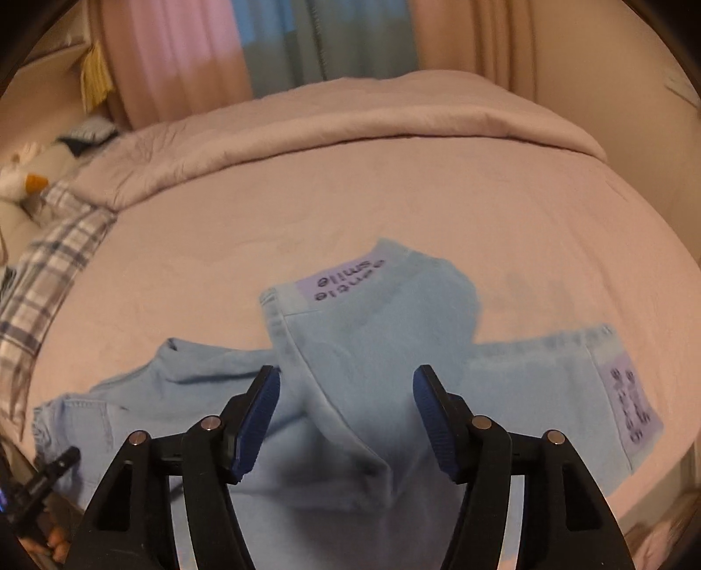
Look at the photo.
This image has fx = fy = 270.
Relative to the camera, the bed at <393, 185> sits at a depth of 36.5 cm.
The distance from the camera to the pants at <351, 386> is 17.7 cm.
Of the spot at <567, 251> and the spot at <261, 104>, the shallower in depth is the spot at <567, 251>.
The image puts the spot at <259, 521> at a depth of 12.8 cm.
